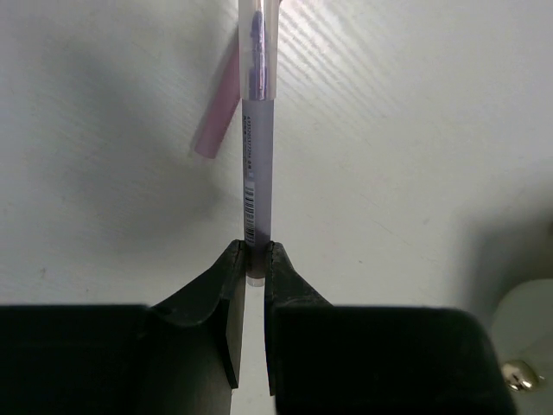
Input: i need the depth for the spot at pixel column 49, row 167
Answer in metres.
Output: The camera is 0.160 m from the spot at pixel column 49, row 167.
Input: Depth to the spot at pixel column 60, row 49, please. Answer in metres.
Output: 0.138 m.
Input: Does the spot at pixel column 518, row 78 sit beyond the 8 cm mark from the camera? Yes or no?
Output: yes
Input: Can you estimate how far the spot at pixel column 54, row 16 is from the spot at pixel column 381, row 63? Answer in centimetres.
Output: Roughly 14.7 cm.
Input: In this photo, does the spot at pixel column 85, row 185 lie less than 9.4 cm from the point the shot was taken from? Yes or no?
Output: no
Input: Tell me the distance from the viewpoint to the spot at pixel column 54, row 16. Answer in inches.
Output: 5.2 in, roughly.
